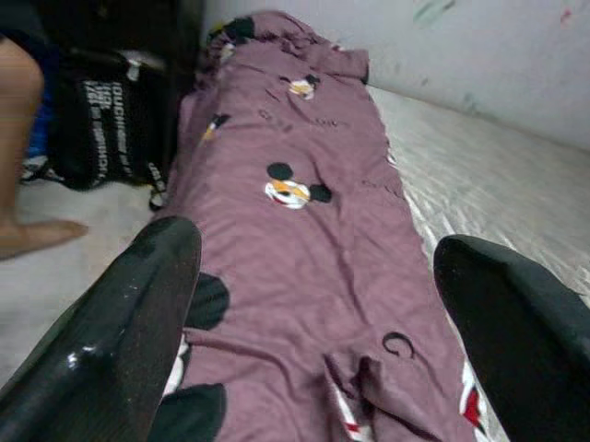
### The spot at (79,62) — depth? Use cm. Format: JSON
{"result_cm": 93}

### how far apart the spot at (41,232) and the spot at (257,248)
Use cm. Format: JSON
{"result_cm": 67}

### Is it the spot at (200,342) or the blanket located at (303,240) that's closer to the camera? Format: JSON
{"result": "spot at (200,342)"}

